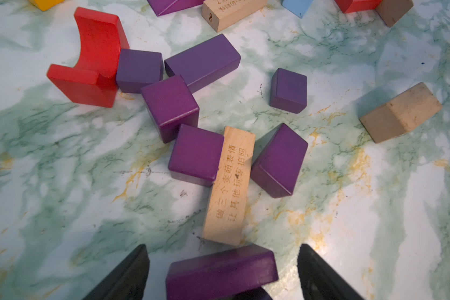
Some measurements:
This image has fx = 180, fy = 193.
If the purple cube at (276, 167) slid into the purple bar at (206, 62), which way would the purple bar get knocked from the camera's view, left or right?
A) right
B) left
B) left
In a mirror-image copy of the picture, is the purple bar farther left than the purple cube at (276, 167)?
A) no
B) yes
A) no
